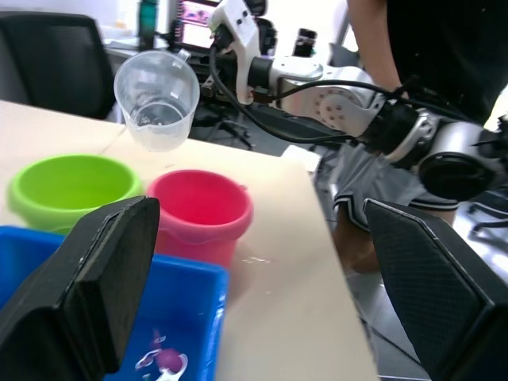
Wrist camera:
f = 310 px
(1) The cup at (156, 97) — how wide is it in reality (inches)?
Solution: It's about 3.7 inches across.
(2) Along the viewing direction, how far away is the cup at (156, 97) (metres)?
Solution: 0.371 metres from the camera.
